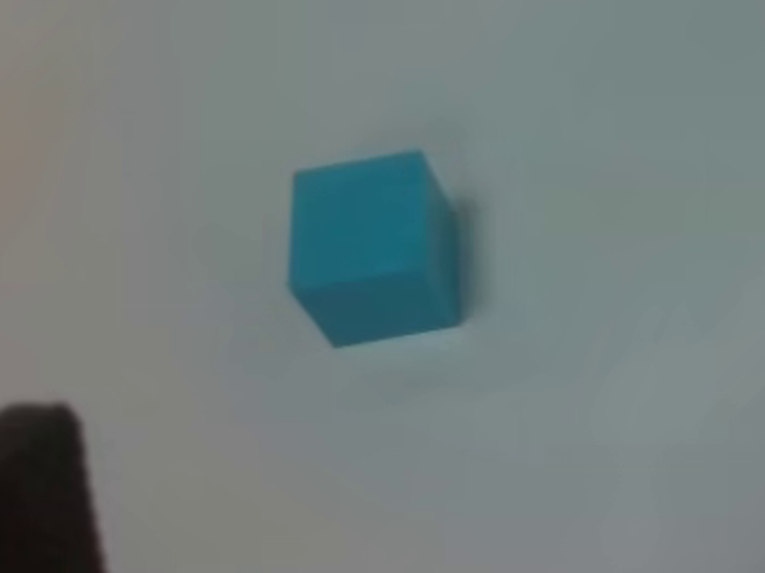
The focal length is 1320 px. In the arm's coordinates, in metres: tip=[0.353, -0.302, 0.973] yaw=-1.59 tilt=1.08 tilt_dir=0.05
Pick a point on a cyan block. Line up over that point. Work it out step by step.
Cyan block: pixel (373, 250)
Where the gripper would land: below the image
Gap right in the image ≈ -0.080 m
Gap up in the image ≈ 0.162 m
Image right, in the arm's axes = (cos(yaw), sin(yaw)) = (cos(-1.59), sin(-1.59)) = (-0.019, -1.000)
Image up, in the arm's axes = (-sin(yaw), cos(yaw)) = (1.000, -0.019)
Move = gap right × image right + gap up × image up = -0.080 × (-0.019, -1.000) + 0.162 × (1.000, -0.019) = (0.164, 0.077) m
New position = tip + move = (0.353, -0.302) + (0.164, 0.077) = (0.517, -0.225) m
Length of the move = √(0.164² + 0.077²) = 0.181 m
Lined up already (within 0.02 m)? 0.181 ≥ 0.02, so no
